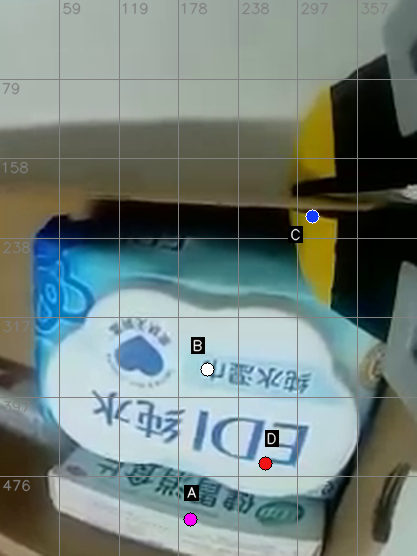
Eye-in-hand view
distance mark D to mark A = 4.2 cm
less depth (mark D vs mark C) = mark C
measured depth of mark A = 13.7 cm
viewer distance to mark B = 12.0 cm
